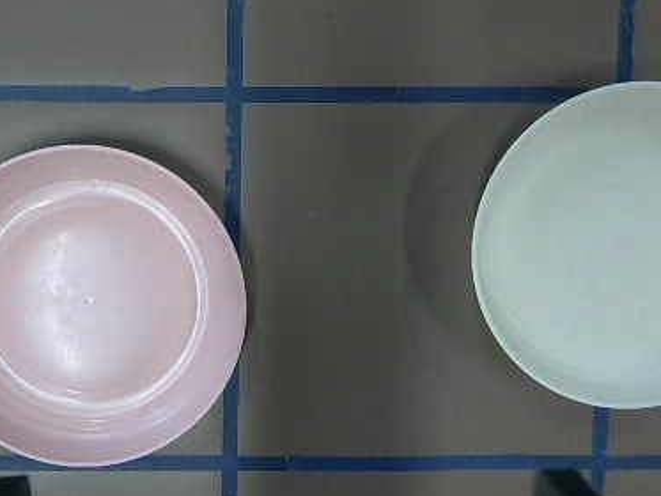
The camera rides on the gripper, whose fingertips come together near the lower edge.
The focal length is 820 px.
In the pointing direction, the distance still to close between the jaws and the pink plate seen at (80,282) is 366 mm.
Centering the tool tip on the pink plate seen at (80,282) calls for a sideways translation of 101 mm to the left.
